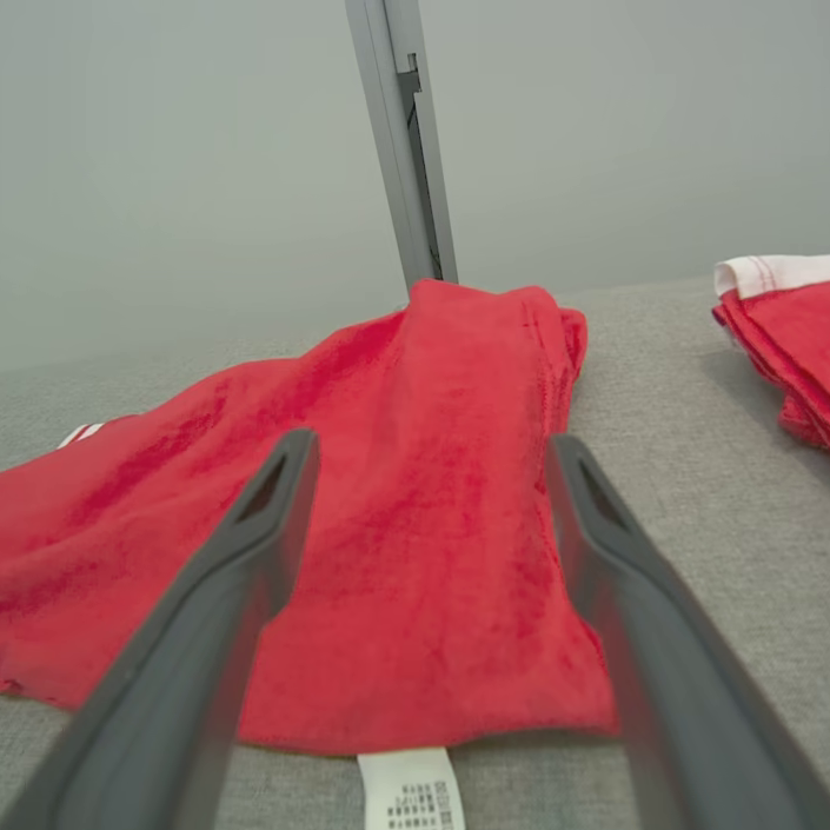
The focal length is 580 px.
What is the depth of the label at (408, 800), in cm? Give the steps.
Real span ~ 2.4 cm
Endpoints: (365, 804), (459, 796)
Apparent span = sqrt((459 - 365)**2 + (804 - 796)**2) = 94 px
Depth = focal length * real span / apparent span = 580 * 2.4 / 94 = 14.8 cm
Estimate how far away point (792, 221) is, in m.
0.61
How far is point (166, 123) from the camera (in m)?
0.61
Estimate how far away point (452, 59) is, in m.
0.56
